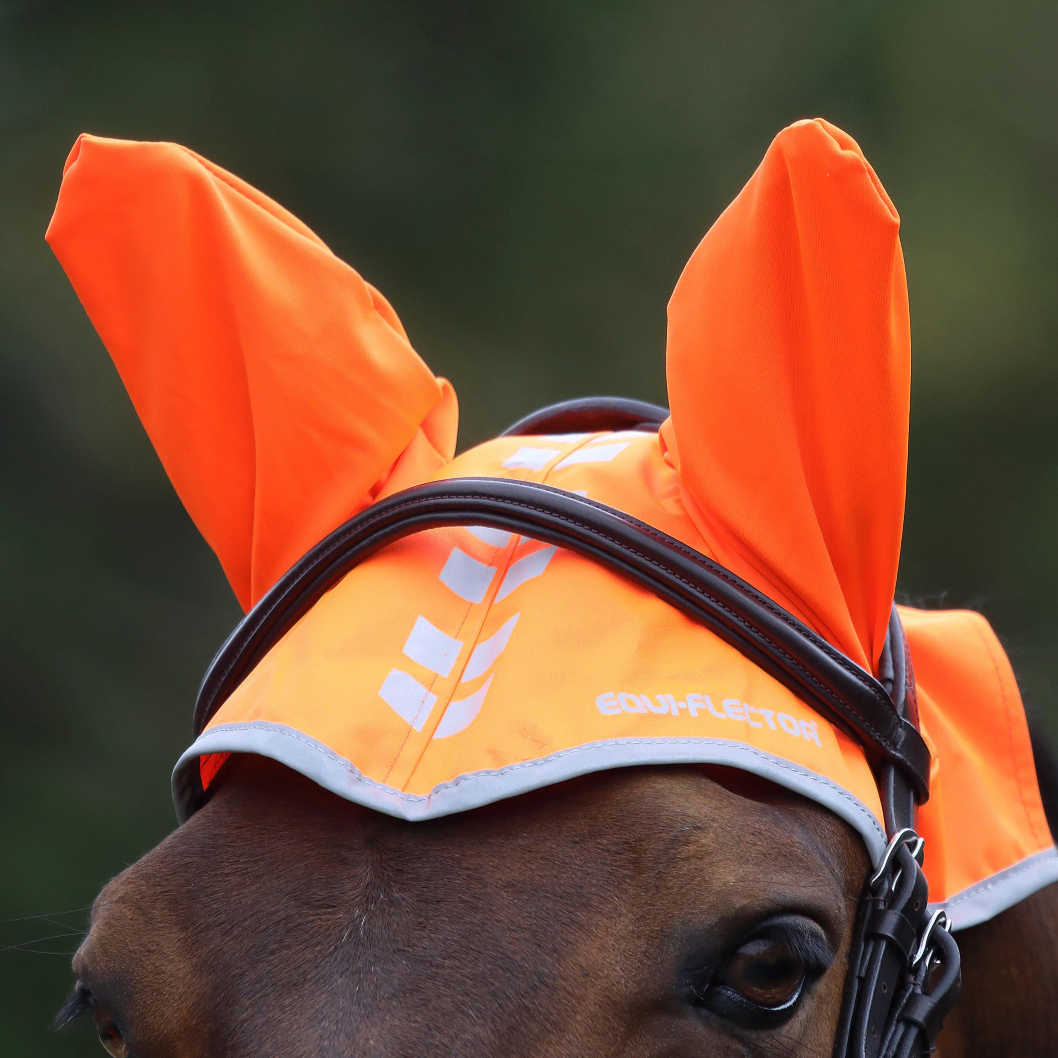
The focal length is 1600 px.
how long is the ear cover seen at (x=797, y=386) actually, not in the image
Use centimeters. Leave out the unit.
16.8

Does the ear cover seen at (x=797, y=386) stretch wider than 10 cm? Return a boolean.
False

